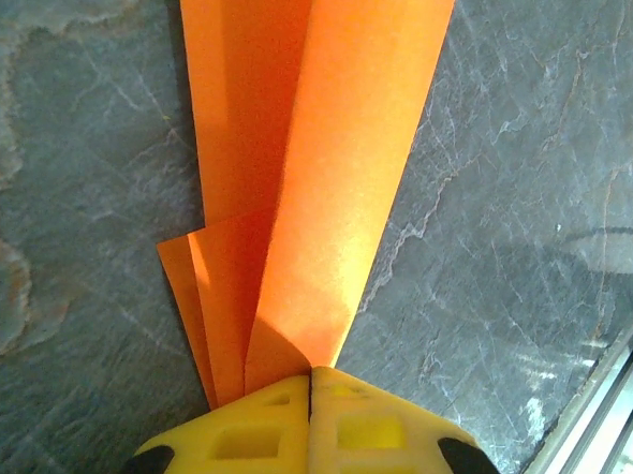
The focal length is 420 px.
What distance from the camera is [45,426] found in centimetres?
6.5

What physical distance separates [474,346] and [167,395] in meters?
0.101

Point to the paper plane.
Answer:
[317, 173]

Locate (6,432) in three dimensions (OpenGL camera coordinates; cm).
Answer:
(-4.6, -2.9, -6.2)

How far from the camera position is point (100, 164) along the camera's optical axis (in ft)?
0.229

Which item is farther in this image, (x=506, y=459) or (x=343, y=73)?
(x=506, y=459)

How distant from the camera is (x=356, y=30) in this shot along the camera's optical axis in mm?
77

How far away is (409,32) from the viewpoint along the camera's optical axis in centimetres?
8.3

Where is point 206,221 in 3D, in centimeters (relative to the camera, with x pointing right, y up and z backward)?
(-2.1, 0.3, -8.1)

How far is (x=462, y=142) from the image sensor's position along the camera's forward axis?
0.444 feet

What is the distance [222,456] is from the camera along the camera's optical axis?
0.066m

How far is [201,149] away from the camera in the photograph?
7.9cm

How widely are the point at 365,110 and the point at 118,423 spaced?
0.072m

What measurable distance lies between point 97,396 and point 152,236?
0.028m

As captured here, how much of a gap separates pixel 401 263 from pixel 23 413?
0.291ft

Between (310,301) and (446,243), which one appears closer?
(310,301)

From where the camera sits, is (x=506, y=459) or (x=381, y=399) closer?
(x=381, y=399)

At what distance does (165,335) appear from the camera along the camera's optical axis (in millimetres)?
77
